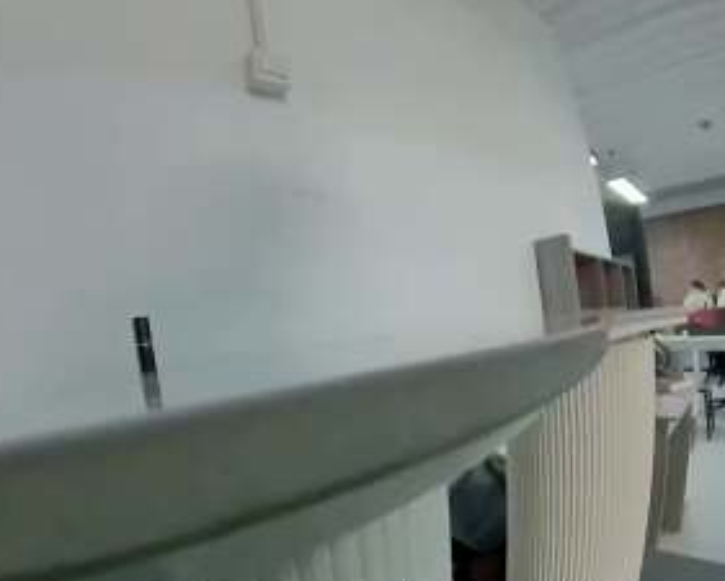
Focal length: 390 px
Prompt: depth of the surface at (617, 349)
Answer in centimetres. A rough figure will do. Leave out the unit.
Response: 58

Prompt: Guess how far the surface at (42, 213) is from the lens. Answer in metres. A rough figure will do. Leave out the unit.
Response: 0.49

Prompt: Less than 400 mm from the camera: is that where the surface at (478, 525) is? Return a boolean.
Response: False

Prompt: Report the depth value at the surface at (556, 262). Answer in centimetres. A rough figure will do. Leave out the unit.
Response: 137

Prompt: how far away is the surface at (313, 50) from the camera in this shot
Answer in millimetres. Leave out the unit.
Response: 922

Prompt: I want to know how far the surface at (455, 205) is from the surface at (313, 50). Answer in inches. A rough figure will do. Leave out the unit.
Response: 21

